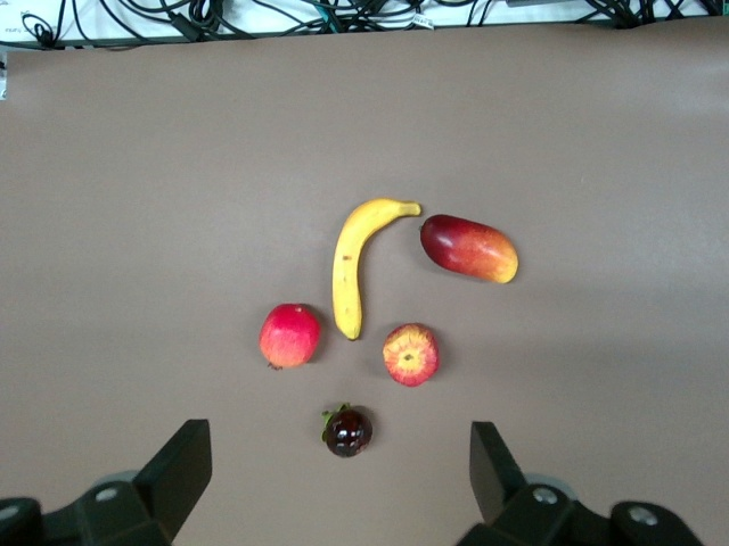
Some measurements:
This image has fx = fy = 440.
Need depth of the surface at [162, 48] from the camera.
0.616 m

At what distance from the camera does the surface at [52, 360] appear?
0.658 m

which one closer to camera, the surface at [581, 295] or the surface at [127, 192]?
the surface at [581, 295]

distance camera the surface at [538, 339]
0.554 m

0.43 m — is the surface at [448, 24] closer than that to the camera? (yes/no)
no

